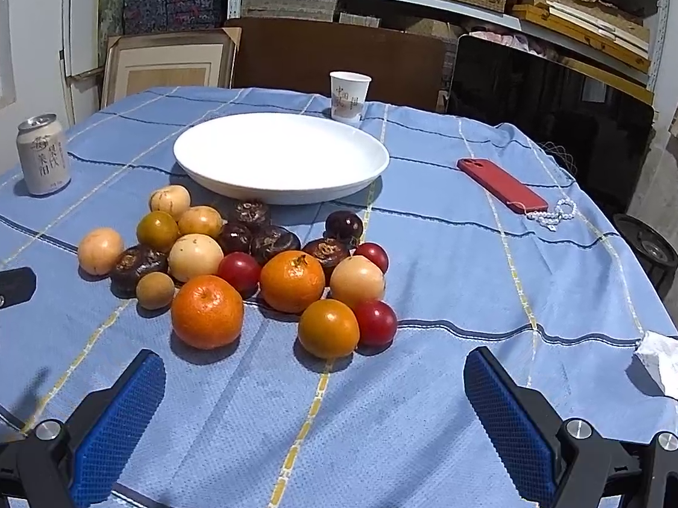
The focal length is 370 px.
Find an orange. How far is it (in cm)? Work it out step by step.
Pixel: (205, 308)
Edge pixels: (207, 275), (207, 349)
Size in the image = 349 - 275 = 74 px
Real size ~ 4.6 cm
Distance from the camera = focal length * real size / size in the image = 370 * 4.6 / 74 = 23.0 cm
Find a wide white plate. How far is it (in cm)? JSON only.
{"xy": [276, 158], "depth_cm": 46.8}
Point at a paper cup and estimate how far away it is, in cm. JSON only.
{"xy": [349, 88], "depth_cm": 59.6}
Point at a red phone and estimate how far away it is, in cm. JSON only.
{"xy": [496, 180], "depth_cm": 48.6}
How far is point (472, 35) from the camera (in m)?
1.21
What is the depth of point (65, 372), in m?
0.19
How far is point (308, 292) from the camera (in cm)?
25.1
